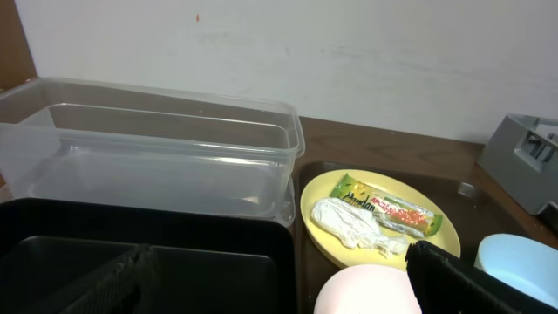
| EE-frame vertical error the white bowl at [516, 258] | Down: 15 cm |
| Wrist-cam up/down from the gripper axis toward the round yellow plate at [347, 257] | Down |
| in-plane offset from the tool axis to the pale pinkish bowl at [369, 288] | Right: 8 cm, down: 14 cm |
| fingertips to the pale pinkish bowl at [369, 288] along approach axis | 10 cm |
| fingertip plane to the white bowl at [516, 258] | 15 cm |
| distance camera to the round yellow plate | 30 cm |
